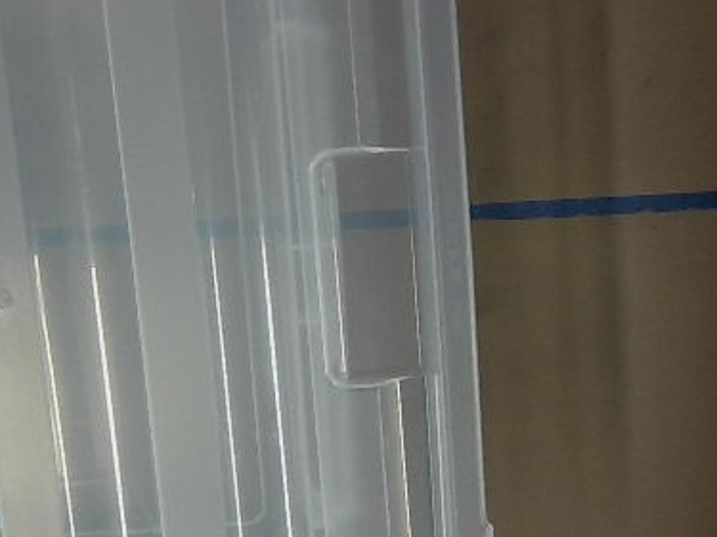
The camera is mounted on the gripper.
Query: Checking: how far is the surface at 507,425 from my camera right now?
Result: approx. 0.511 m
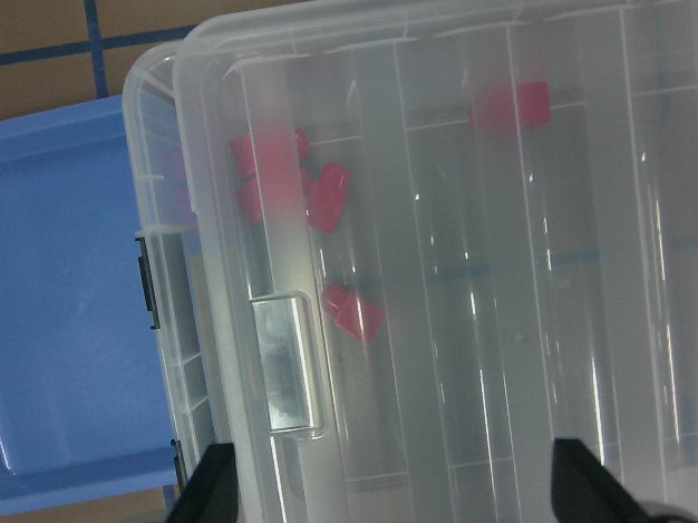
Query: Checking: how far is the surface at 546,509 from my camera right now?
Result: approx. 0.309 m
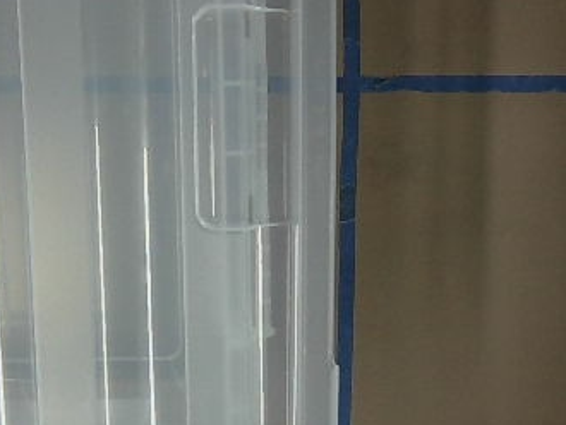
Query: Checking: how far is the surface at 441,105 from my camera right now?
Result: approx. 0.486 m
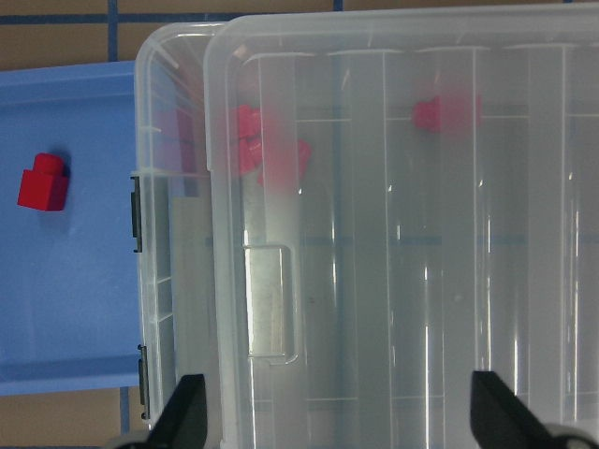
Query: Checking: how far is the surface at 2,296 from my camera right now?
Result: approx. 0.455 m
